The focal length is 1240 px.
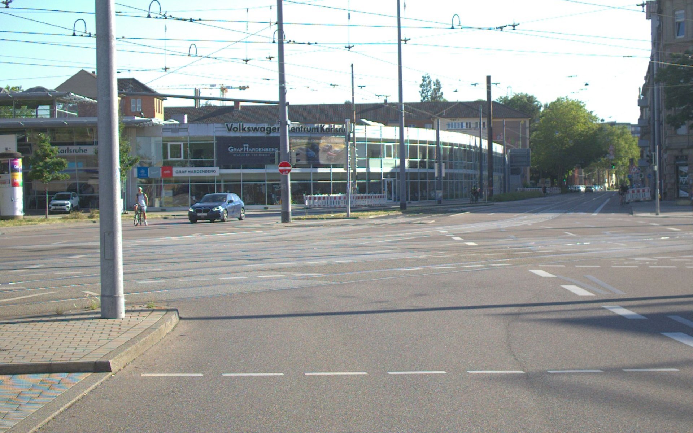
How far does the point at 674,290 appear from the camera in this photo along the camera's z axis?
19.0m

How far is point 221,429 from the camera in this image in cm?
809

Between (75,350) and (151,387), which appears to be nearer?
(151,387)

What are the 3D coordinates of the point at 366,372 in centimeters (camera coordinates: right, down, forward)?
(20, 139, 1083)

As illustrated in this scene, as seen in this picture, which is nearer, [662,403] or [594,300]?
[662,403]

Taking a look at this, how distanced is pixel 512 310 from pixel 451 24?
14.6m

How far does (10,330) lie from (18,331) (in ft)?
0.27

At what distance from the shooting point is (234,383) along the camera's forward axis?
1011cm

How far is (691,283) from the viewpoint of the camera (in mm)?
20282

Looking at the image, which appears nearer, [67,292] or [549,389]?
[549,389]

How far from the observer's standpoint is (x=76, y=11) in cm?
2598

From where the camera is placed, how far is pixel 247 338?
43.2 feet

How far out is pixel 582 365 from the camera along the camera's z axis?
11326 mm

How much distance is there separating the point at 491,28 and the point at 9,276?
1381 cm

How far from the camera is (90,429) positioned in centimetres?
801

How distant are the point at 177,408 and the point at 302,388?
1.28 metres

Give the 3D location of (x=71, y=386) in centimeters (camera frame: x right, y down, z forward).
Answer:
(-213, 136, 964)

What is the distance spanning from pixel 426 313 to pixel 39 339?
5554 millimetres

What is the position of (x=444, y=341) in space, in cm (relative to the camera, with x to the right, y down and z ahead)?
(106, 135, 1301)

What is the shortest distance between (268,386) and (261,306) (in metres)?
6.49

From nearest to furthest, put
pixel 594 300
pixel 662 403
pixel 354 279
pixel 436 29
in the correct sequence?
pixel 662 403 → pixel 594 300 → pixel 354 279 → pixel 436 29

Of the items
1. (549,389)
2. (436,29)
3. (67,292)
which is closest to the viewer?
(549,389)

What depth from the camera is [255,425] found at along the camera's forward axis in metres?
8.24
